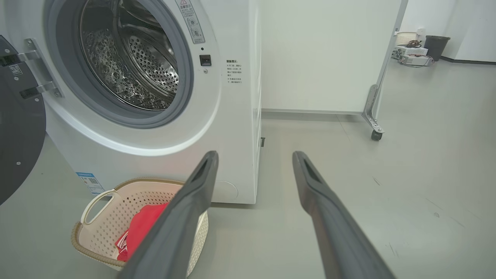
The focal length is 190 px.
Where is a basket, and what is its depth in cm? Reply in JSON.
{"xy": [95, 235], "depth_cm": 43.9}
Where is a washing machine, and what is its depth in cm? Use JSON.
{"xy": [130, 71], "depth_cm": 70.7}
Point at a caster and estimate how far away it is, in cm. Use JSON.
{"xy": [376, 136], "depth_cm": 89.3}
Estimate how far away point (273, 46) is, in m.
0.869
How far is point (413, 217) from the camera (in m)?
0.560
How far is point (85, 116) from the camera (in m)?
0.469
